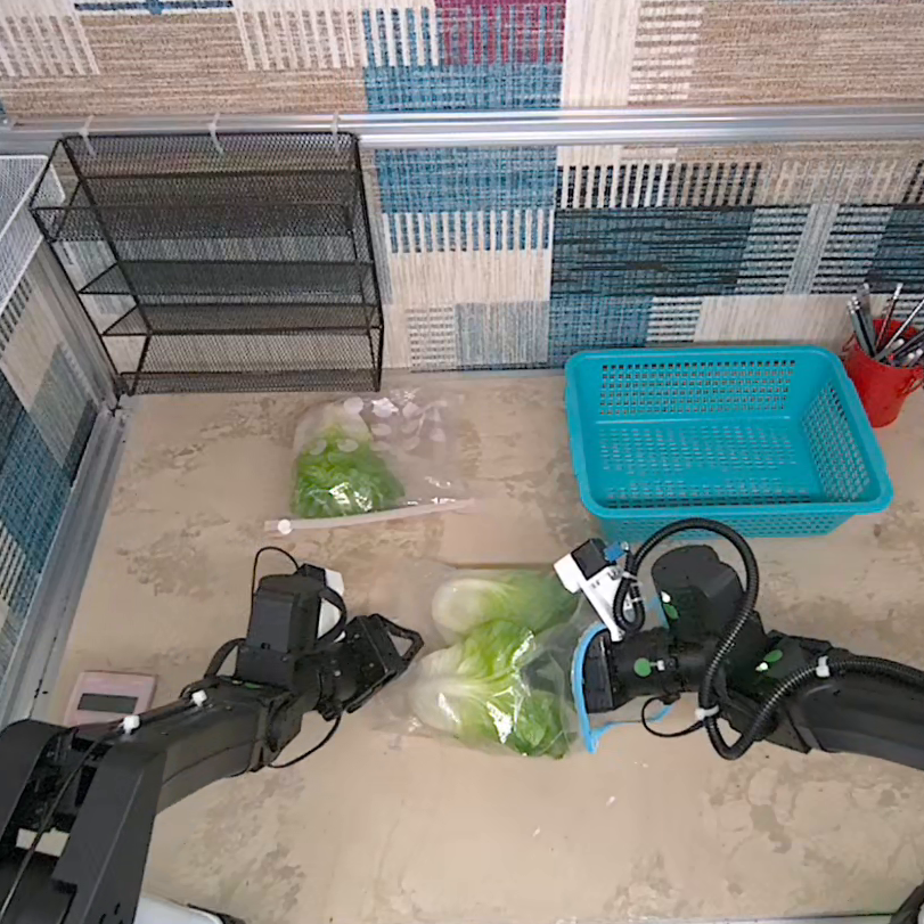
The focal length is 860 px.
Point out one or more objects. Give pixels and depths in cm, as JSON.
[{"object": "clear pink-zip lettuce bag", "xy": [370, 454], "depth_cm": 104.6}, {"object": "black wire shelf rack", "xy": [218, 263], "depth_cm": 112.2}, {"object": "red utensil cup", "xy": [886, 381], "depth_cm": 109.6}]
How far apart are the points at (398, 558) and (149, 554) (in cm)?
30.3
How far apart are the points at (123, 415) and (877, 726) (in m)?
1.043
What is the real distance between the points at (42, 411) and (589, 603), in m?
0.761
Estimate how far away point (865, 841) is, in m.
0.837
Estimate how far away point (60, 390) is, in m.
1.155
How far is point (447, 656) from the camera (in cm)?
87.3
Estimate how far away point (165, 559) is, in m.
1.049
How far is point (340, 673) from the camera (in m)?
0.804
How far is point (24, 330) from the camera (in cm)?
106.3
